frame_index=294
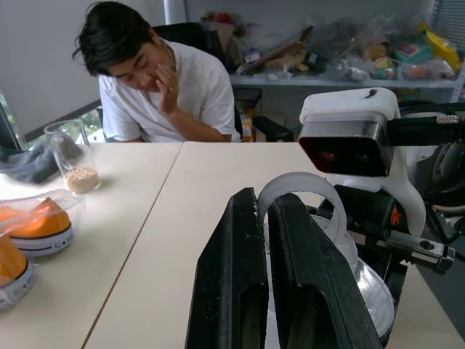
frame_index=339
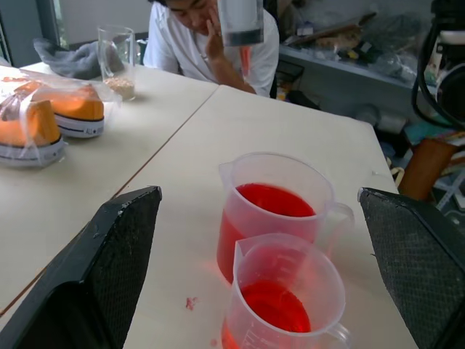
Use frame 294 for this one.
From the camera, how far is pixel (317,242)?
Roughly 6.9 cm.

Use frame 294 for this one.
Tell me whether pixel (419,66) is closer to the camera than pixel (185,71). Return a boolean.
false

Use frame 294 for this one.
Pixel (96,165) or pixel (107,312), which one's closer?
Pixel (107,312), I think.

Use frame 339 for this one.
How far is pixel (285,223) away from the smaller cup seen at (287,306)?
Close to 7.2 cm.

